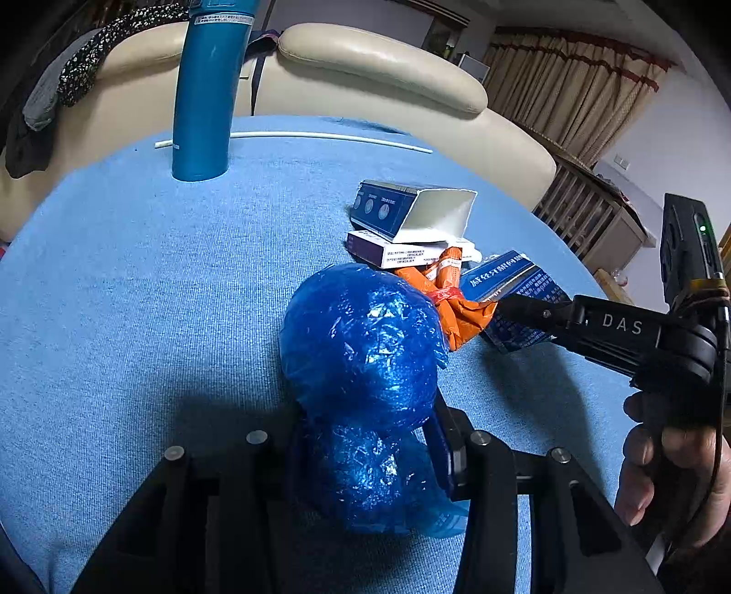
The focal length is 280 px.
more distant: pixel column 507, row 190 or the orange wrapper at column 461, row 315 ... pixel column 507, row 190
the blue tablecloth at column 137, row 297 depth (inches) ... 5.0
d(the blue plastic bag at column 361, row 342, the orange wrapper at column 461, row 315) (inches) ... 3.8
